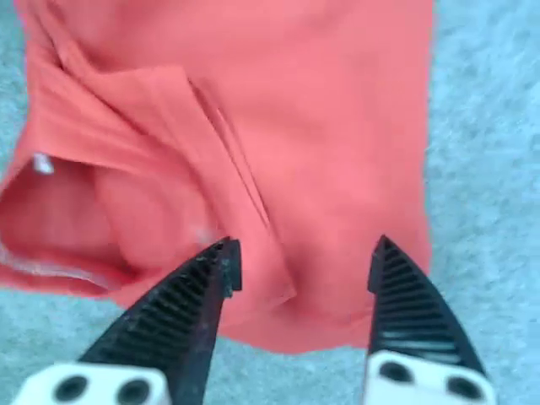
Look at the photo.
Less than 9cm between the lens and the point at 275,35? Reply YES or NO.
NO
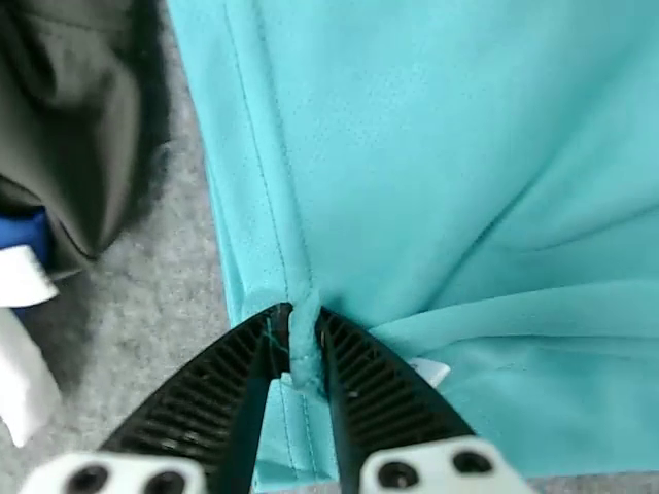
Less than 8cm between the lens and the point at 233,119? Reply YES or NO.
NO
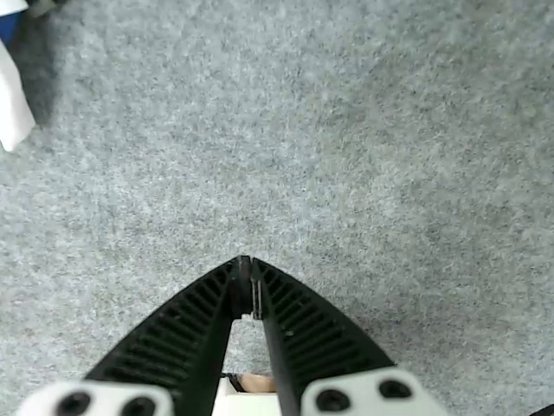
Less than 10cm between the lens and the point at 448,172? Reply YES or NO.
NO
